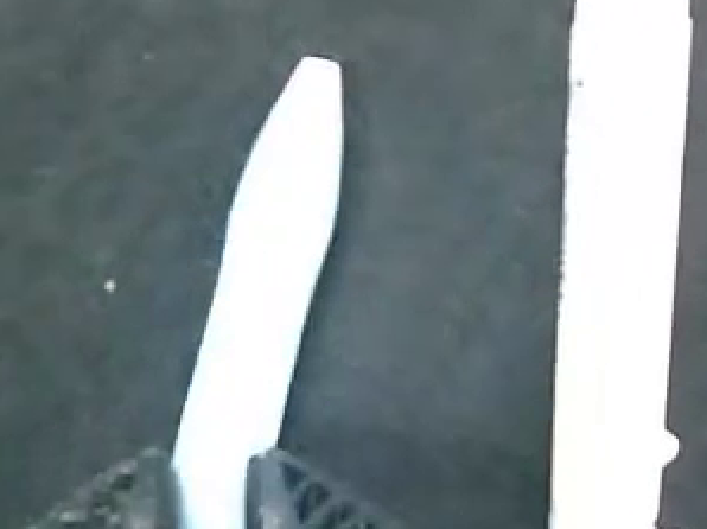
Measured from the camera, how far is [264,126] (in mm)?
125

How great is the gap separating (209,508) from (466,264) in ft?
0.138

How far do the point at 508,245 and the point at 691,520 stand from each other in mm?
43

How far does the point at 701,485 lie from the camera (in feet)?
0.450

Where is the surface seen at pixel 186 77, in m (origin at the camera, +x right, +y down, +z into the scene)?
(-0.019, -0.021, 0.123)

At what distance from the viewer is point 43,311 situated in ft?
0.405

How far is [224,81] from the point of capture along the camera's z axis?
12.4 cm

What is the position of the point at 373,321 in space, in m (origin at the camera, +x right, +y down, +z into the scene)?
(0.002, 0.007, 0.129)

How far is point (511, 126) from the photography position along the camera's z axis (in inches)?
5.06

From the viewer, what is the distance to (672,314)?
13.4cm

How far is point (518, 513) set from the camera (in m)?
0.134

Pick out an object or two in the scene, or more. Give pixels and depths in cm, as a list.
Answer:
- longer white pen [615, 269]: 13.2 cm
- tapered pen [266, 269]: 12.4 cm

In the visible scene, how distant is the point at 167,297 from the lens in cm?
12.5

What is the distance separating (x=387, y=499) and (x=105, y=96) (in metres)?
0.059

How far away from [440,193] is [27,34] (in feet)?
0.165
